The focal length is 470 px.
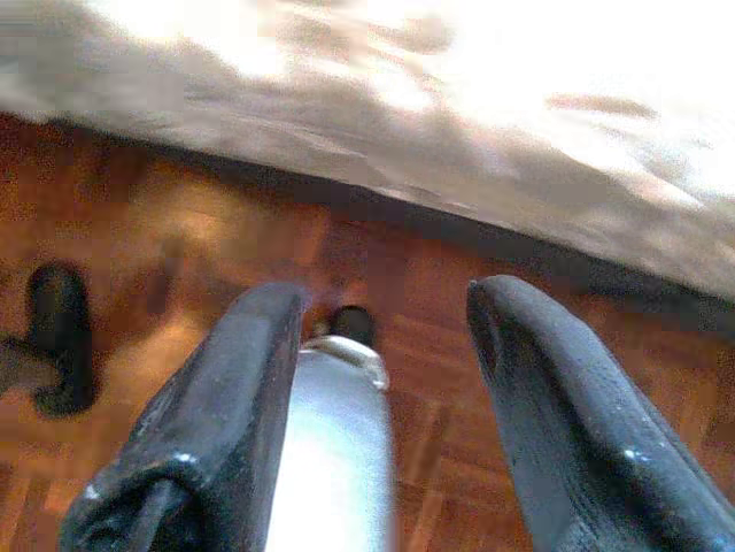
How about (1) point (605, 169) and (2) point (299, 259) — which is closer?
(1) point (605, 169)

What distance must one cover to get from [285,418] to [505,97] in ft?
0.68

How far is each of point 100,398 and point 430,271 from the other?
1.639 feet

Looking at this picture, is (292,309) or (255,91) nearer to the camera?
(292,309)

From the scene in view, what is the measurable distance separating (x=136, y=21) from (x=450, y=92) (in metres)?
0.17

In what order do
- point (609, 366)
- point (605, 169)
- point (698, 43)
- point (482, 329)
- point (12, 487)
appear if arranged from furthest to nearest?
point (12, 487) → point (605, 169) → point (698, 43) → point (482, 329) → point (609, 366)

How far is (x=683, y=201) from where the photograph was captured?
0.861ft

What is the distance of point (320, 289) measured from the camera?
2.124 ft

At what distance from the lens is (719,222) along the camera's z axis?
0.889 feet

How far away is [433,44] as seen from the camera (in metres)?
0.22

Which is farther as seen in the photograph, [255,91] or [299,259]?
[299,259]

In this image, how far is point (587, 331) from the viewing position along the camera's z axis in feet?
0.24

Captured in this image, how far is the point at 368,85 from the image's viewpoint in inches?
9.53

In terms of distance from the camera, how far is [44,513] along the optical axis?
646 mm

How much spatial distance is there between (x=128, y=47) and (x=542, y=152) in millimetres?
241

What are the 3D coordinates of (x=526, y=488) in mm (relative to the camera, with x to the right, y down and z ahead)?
(27, 37, 77)

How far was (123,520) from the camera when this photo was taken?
0.06 meters

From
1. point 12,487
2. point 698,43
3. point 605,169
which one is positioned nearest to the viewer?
point 698,43

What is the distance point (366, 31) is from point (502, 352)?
0.620 ft

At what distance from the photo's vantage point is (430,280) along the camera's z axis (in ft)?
2.13

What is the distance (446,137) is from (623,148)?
9.4 centimetres

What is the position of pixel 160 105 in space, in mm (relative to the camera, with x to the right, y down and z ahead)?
(-141, -113, 311)

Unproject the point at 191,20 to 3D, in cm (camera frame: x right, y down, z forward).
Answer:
(-8.9, -12.7, 23.0)
